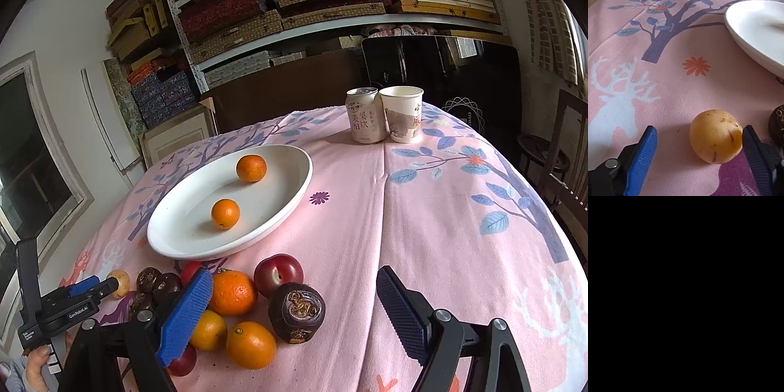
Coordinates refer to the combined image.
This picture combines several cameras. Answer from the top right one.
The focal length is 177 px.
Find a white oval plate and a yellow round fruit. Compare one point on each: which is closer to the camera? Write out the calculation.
White oval plate: at (761, 31), depth ≈ 26.8 cm
Yellow round fruit: at (716, 140), depth ≈ 11.3 cm
Comparison: 11.3 < 26.8
Closer: yellow round fruit
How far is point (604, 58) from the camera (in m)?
0.211
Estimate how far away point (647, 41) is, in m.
0.246
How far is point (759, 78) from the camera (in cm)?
19.6
